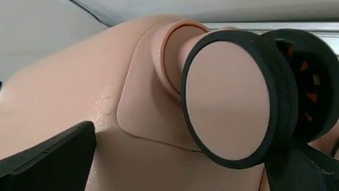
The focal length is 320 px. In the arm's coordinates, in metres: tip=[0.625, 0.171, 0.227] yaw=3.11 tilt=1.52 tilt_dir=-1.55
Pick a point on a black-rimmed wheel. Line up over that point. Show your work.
Black-rimmed wheel: pixel (239, 99)
Going straight down, the gripper lands at: (254, 163)
Gap right in the picture ≈ 0.045 m (measured in the arm's xy plane; from this camera angle, the point appears left of the landing spot)
Gap up in the picture ≈ -0.010 m (measured in the arm's xy plane; from this camera angle, the point appears above the landing spot)
Picture right, in the arm's axes = (cos(yaw), sin(yaw)) = (cos(3.11), sin(3.11)) = (-1.000, 0.032)
Picture up, in the arm's axes = (-sin(yaw), cos(yaw)) = (-0.032, -1.000)
Move = gap right × picture right + gap up × picture up = 0.045 × (-1.000, 0.032) + (-0.010) × (-0.032, -1.000) = (-0.045, 0.011) m
Goal = tip + move = (0.625, 0.171) + (-0.045, 0.011) = (0.580, 0.182) m
Length of the move = √((-0.045)² + 0.011²) = 0.046 m
Already lined up (within 0.02 m)? 0.046 ≥ 0.02, so no
